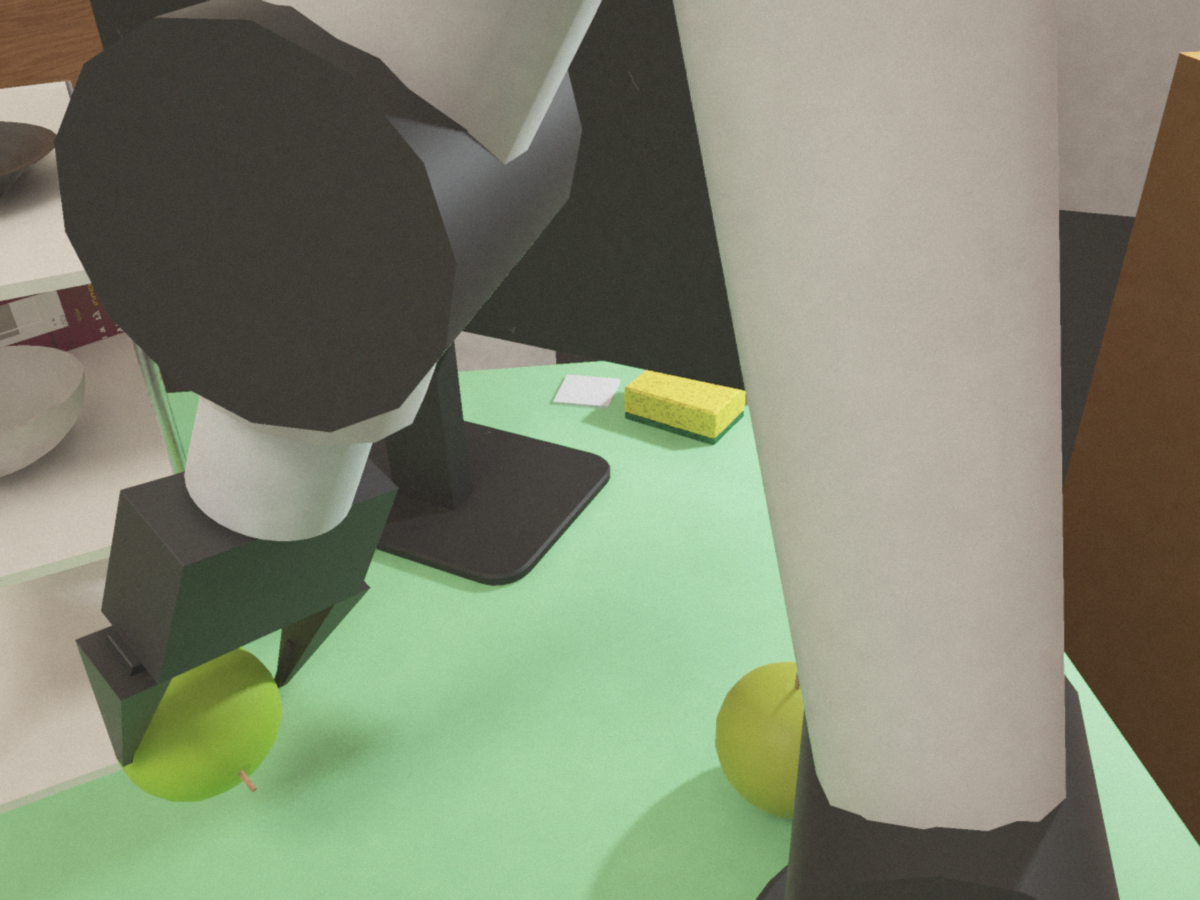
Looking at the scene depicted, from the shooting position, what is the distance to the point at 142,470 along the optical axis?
556 millimetres

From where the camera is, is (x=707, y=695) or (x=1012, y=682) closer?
(x=1012, y=682)

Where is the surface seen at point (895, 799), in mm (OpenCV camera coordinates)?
(90, 107, 307)

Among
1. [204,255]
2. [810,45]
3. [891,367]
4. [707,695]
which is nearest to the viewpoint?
[810,45]

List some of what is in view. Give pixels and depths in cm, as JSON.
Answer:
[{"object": "tile", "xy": [587, 391], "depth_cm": 90.9}]

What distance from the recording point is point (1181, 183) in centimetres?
88.4

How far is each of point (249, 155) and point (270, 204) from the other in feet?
0.039

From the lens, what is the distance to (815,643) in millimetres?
296

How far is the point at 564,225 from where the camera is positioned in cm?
61.0

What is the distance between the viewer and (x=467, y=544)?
2.340 ft

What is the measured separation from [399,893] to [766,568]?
1.064 ft

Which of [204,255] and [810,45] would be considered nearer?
[810,45]

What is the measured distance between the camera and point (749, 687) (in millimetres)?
513

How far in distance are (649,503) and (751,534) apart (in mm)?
83

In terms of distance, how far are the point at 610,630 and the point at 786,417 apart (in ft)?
1.364

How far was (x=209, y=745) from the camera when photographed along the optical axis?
0.414 meters

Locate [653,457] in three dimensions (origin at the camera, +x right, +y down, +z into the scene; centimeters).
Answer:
(4.4, 0.6, 82.0)

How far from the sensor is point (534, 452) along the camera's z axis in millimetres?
813
